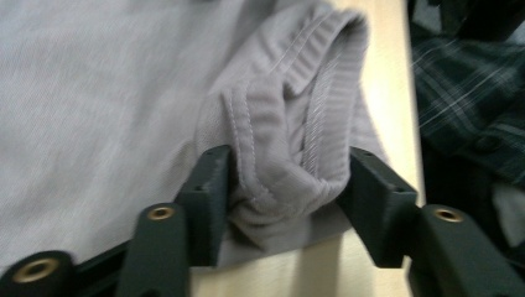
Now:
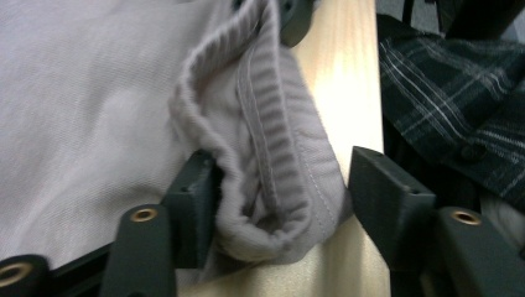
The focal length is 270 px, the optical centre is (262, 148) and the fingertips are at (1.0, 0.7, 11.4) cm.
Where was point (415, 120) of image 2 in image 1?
[431, 115]
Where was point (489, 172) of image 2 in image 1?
[503, 161]
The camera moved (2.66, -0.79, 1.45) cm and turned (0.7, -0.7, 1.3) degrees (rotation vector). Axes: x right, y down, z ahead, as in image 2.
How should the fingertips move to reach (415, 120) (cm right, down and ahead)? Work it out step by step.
Same point in image 1: (431, 115)
Lens distortion: small
With the camera's turn undone = (431, 115) rotated by (-0.7, 0.7, -1.3) degrees = (435, 114)
Disparity in x = 435 − 415 = 20 px
Pixels from centre = 435 − 262 = 173 px
Depth = (focal length × move right − pixels from centre × move ahead) / disparity = (270 × 2.66 − 173 × 1.45) / 20 = (718.2 − 250.85) / 20 = 467.35 / 20 = 23.4 cm
Right of the camera ≈ 13.4 cm
Down from the camera ≈ -2.5 cm
From the fingertips = (right, down, depth) − fingertips = (13.4, -2.5, 23.4) − (1.0, 0.7, 11.4) = (12.4, -3.2, 12.0) cm
Between the fingers? no
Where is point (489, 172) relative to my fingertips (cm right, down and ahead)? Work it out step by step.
Same point in image 1: (503, 161)
Lens distortion: small
With the camera's turn undone = (503, 161) rotated by (-0.7, 0.7, -1.3) degrees = (509, 159)
Disparity in x = 509 − 489 = 20 px
Pixels from centre = 509 − 262 = 247 px
Depth = (focal length × move right − pixels from centre × move ahead) / disparity = (270 × 2.66 − 247 × 1.45) / 20 = (718.2 − 358.15) / 20 = 360.05 / 20 = 18.0 cm
Right of the camera ≈ 15.3 cm
Down from the camera ≈ 1.6 cm
From the fingertips = (right, down, depth) − fingertips = (15.3, 1.6, 18.0) − (1.0, 0.7, 11.4) = (14.3, 0.9, 6.6) cm
Between the fingers? no
